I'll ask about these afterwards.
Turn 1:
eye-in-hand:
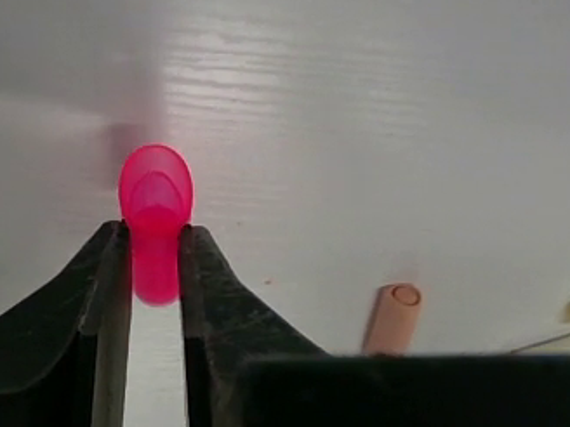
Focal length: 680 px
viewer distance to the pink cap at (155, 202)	5.7 inches
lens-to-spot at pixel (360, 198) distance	7.9 inches
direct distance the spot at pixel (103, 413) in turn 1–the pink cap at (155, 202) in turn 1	2.2 inches
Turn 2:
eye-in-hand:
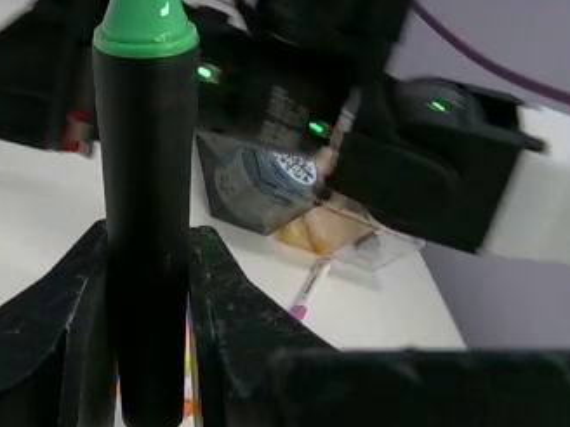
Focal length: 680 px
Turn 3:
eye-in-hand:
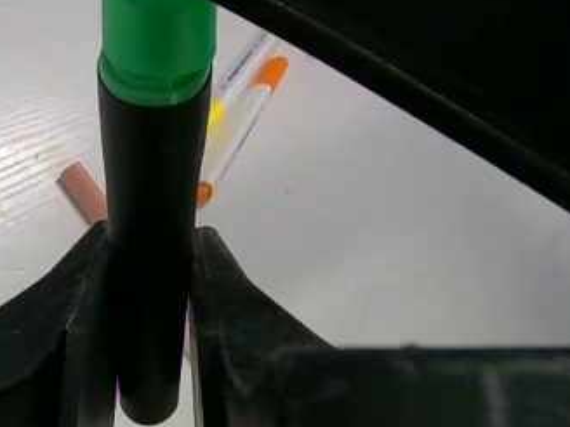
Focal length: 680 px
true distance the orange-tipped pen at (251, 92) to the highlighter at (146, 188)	11.9 inches
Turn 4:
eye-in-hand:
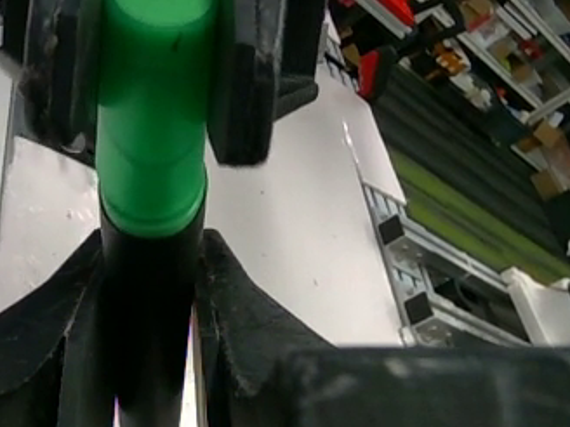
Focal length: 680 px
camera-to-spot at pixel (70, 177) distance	19.1 inches
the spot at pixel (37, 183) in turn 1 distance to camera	6.6 inches
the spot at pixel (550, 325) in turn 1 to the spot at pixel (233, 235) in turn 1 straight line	5.2 inches
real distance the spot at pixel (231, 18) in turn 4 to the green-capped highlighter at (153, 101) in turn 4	0.6 inches
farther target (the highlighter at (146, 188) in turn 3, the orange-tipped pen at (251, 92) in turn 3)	the orange-tipped pen
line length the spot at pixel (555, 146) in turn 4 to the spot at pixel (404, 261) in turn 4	200.2 inches
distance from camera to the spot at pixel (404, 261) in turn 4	34.0 inches
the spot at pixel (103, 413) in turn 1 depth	3.9 inches
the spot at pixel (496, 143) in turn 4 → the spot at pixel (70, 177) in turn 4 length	197.9 inches
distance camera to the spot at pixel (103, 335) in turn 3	3.3 inches
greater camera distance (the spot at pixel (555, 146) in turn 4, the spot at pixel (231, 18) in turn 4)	the spot at pixel (555, 146) in turn 4
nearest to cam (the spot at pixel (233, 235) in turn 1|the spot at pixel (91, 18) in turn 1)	the spot at pixel (91, 18) in turn 1
